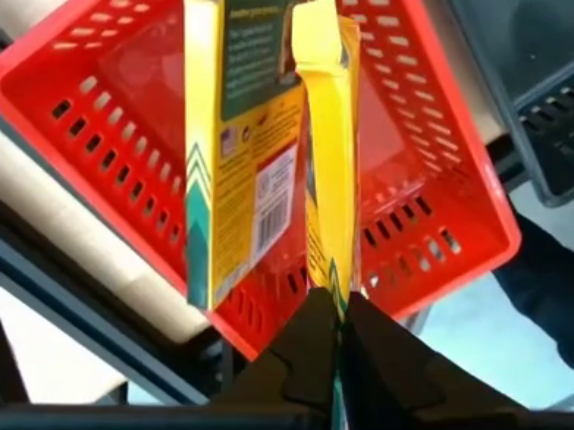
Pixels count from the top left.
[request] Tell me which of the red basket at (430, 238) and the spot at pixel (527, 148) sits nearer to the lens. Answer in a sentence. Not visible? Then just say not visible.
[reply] The spot at pixel (527, 148) is closer to the camera.
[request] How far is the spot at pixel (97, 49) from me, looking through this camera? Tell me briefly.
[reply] 16.3 cm, roughly.
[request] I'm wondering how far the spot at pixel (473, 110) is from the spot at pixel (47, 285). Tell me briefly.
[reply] Around 20.1 cm, point to point.
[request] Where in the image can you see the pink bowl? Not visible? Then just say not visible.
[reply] not visible
